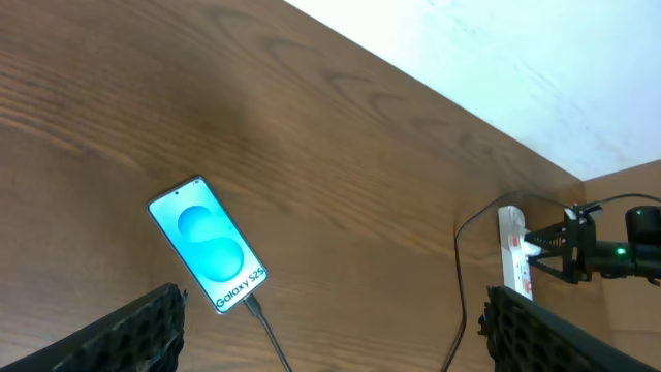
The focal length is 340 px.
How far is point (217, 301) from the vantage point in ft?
1.210

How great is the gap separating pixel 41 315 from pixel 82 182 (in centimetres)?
12.6

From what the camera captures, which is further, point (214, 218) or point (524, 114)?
point (524, 114)

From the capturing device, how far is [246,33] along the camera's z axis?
0.492 meters

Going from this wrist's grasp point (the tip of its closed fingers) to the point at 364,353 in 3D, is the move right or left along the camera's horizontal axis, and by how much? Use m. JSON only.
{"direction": "right", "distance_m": 0.043}

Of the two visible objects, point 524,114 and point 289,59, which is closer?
point 289,59

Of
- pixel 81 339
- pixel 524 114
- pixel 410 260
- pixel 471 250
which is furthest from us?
pixel 524 114

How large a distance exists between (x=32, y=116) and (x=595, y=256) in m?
0.792

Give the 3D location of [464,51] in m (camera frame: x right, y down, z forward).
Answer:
(0.239, -0.247, 0.609)

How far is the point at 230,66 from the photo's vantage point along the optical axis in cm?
46.4

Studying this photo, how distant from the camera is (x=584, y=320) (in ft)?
2.565

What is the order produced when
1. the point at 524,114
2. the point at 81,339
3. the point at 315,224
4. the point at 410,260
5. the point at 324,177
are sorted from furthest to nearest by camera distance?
the point at 524,114 → the point at 410,260 → the point at 324,177 → the point at 315,224 → the point at 81,339

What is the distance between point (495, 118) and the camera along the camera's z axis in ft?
2.539

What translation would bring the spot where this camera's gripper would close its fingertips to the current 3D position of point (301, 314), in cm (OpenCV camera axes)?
(-4.0, 12.7, 32.7)

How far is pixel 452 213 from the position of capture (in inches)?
24.89

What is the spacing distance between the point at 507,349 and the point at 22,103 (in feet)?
1.454

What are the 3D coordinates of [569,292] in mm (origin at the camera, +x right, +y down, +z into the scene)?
(557, 250, 782)

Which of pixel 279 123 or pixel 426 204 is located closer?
pixel 279 123

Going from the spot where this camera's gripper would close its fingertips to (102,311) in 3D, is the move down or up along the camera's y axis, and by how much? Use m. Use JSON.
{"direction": "down", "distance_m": 0.086}

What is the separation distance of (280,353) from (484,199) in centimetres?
51.8

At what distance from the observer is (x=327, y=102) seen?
540 mm

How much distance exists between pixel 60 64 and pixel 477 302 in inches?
27.32

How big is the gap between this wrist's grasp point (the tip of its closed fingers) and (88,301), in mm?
327

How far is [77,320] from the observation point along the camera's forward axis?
307mm

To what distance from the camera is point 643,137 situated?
785mm

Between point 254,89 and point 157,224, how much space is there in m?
0.226

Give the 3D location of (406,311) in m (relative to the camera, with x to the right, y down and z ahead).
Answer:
(0.112, 0.191, 0.512)
